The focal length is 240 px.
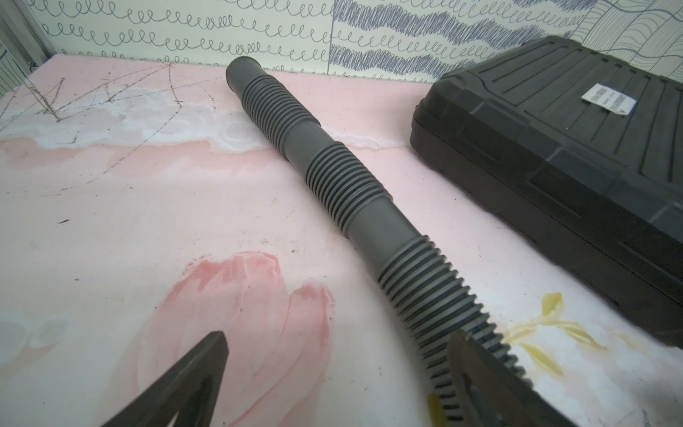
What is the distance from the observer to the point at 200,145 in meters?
0.236

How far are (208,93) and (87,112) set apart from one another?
11.8 cm

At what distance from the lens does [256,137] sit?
0.832ft

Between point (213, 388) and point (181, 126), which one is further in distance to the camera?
point (181, 126)

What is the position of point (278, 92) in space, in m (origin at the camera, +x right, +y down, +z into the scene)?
(-0.060, -0.107, 0.224)

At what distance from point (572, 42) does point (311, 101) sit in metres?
0.415

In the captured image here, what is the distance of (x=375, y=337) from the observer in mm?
158

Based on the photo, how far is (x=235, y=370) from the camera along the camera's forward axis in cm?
13.8

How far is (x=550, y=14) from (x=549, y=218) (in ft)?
1.278

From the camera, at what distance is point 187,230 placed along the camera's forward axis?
183 mm

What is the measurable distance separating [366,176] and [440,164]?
110 mm

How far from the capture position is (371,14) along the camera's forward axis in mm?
343

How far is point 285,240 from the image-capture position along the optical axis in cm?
18.9

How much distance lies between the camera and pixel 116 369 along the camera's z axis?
13.0 centimetres

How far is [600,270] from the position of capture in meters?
0.186

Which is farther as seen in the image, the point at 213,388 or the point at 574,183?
the point at 574,183

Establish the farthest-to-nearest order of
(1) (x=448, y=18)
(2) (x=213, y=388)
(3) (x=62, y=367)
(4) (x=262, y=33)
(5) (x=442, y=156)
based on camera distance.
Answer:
1. (1) (x=448, y=18)
2. (4) (x=262, y=33)
3. (5) (x=442, y=156)
4. (3) (x=62, y=367)
5. (2) (x=213, y=388)

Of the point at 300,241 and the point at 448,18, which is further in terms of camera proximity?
the point at 448,18

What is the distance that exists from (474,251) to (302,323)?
154mm

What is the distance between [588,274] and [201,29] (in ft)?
1.645

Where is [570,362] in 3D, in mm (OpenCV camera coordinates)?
(157, 95, 170)

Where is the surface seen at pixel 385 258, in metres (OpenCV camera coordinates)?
(0.027, 0.026, 0.152)

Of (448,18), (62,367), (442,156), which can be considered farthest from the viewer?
(448,18)
